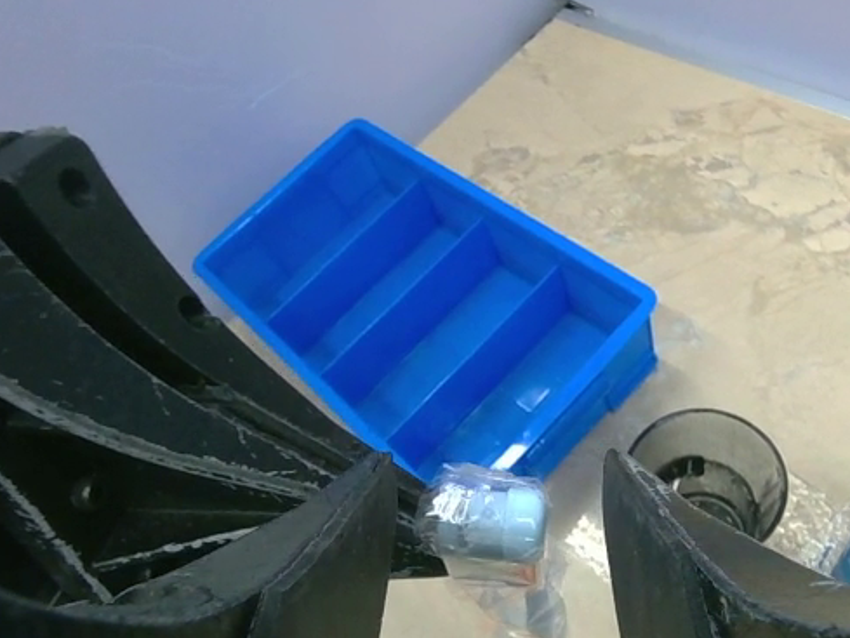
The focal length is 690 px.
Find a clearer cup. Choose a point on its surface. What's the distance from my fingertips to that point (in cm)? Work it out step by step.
Where the fingertips would meet: at (495, 466), depth: about 14.9 cm
Clearer cup: at (715, 459), depth: about 39.2 cm
Ahead = object depth - fingertip depth = 39.2 - 14.9 = 24.3 cm
Right of the fingertips: about 12.4 cm
Down from the fingertips: about 2.5 cm
Straight-line distance = sqrt(ahead^2 + right^2 + down^2) = sqrt(24.3^2 + 12.4^2 + 2.5^2) = 27.4 cm
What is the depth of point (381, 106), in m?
0.694
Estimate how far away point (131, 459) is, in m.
0.139
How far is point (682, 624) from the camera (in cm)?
8.4
